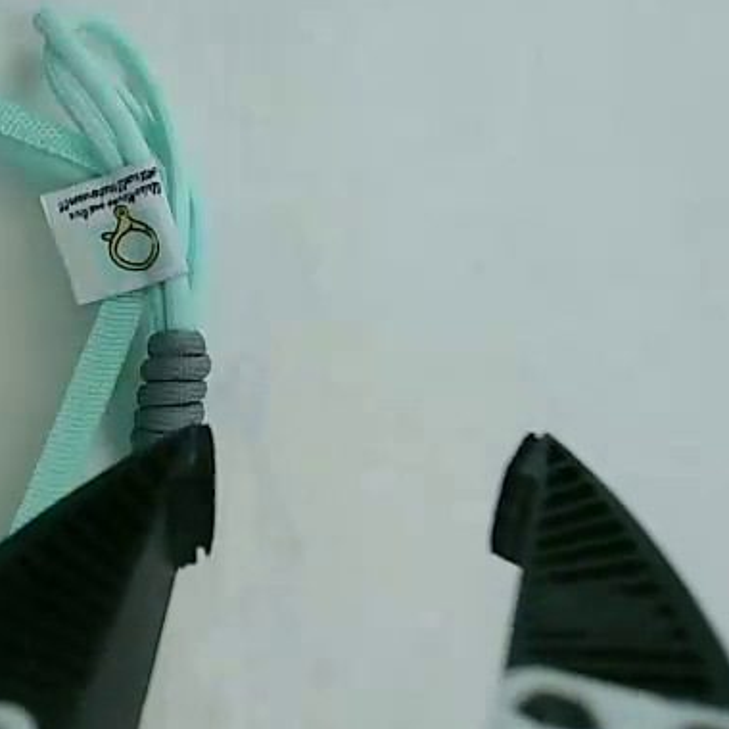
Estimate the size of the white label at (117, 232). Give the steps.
Physical span ≈ 3.0 cm
Opposite edges: (60, 252), (171, 215)
Span in the image = √((171 − 60)² + (252 − 215)²) = 117 px
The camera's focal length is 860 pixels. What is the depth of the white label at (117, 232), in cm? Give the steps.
Depth = focal length × physical span / span in the image = 860 × 3.0 / 117 = 22.1 cm
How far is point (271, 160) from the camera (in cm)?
25.0
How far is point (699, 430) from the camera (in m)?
0.26
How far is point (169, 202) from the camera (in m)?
0.23
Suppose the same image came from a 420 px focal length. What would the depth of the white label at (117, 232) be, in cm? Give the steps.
Depth = focal length × physical span / span in the image = 420 × 3.0 / 117 = 10.8 cm
